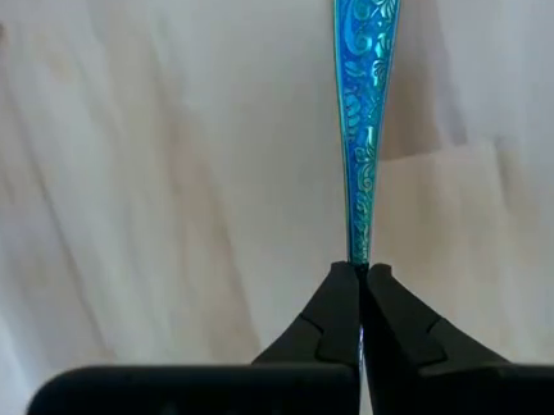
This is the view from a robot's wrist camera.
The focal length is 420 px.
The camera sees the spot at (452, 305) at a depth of 12 cm.
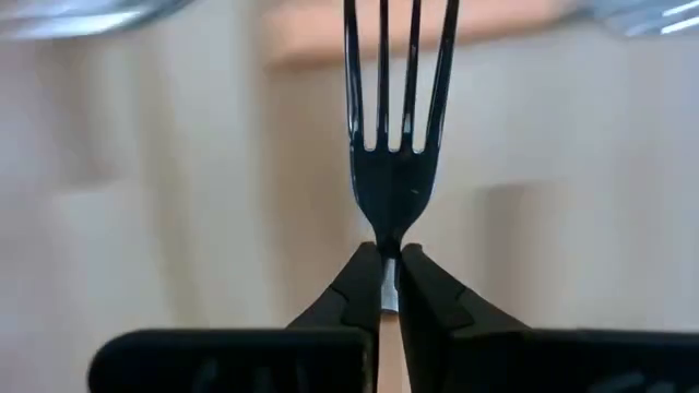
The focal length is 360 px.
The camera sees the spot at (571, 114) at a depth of 15 cm.
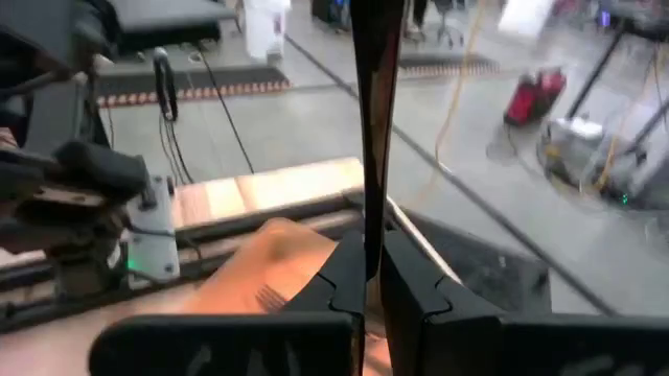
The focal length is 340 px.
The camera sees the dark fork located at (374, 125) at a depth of 7 cm.
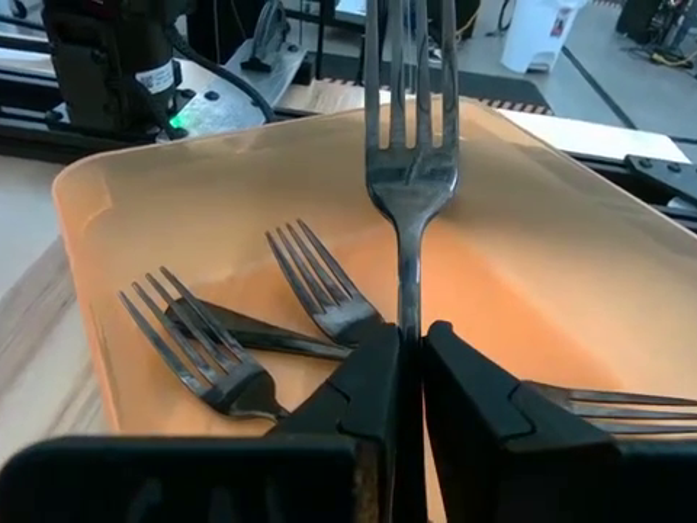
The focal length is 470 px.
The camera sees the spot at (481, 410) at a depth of 7 cm.
